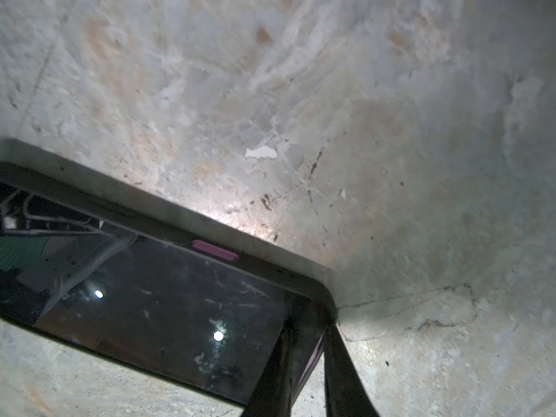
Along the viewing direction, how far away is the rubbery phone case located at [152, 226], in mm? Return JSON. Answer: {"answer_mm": 100}
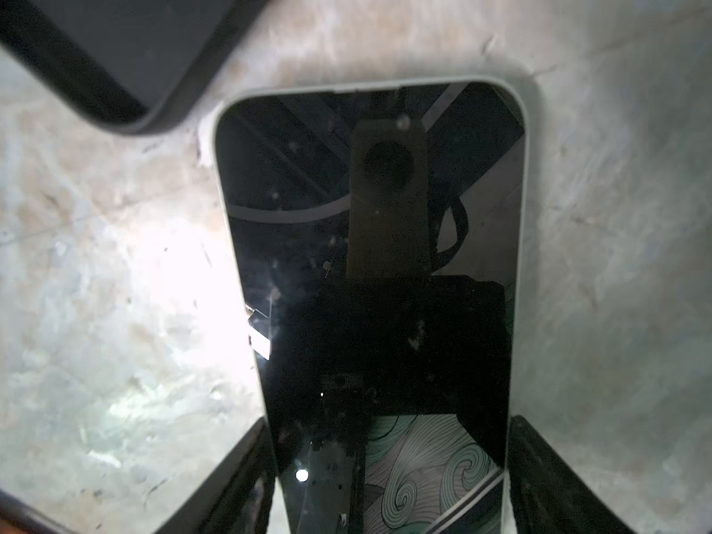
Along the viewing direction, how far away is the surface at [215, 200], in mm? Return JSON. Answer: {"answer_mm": 87}
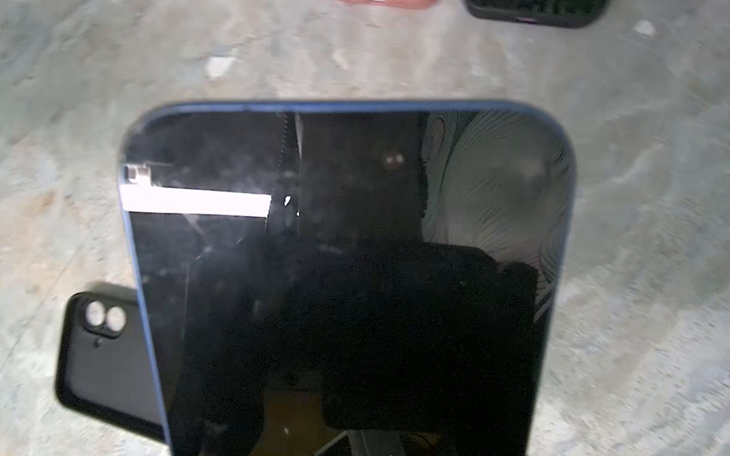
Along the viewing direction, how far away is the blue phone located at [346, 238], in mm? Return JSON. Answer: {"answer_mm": 69}
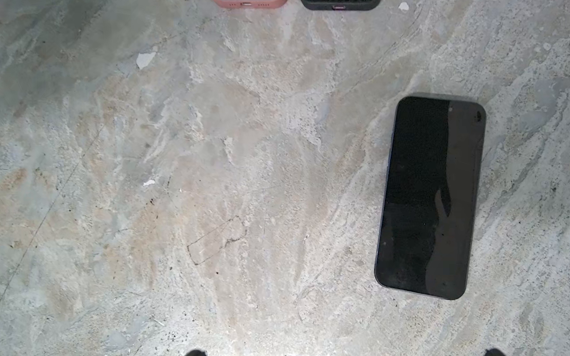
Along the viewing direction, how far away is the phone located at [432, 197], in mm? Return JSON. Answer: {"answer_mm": 218}
